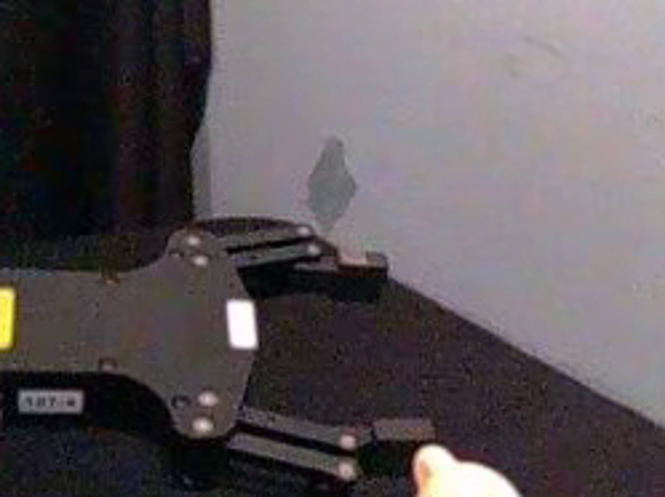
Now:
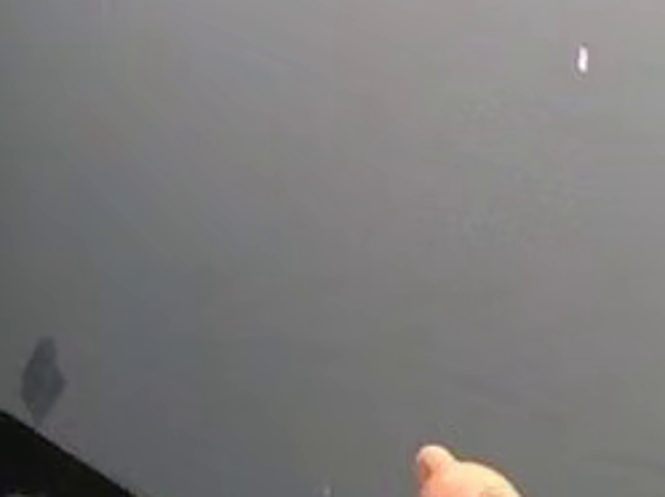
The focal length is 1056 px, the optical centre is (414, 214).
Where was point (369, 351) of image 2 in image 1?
out of view
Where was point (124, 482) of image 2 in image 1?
[424, 289]
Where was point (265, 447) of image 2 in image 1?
[599, 241]
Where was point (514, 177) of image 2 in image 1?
out of view
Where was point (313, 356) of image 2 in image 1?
[664, 127]
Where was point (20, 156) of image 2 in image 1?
out of view
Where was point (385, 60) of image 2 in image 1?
out of view
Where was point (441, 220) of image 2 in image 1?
out of view
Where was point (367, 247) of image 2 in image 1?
out of view
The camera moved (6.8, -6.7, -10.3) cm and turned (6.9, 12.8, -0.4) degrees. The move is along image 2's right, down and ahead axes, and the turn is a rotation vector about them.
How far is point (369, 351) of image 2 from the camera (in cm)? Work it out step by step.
Same point in image 1: out of view, so can't triangulate
Estimated depth ≈ 62.6 cm
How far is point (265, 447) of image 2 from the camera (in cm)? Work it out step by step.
Same point in image 1: (599, 241)
Lens distortion: small
Without the rotation = (599, 241) rotated by (-6.9, -12.8, 0.4) degrees = (361, 369)
Parallax in x = 361 - 265 = 96 px
Pixels from centre = 361 - 414 = -53 px
Depth = (focal length · move right - pixels from centre · move ahead) / parallax = (1056 · 6.8 - (-53) · (-10.3)) / 96 = (7180.8 - 545.9) / 96 = 6634.9 / 96 = 69.1 cm
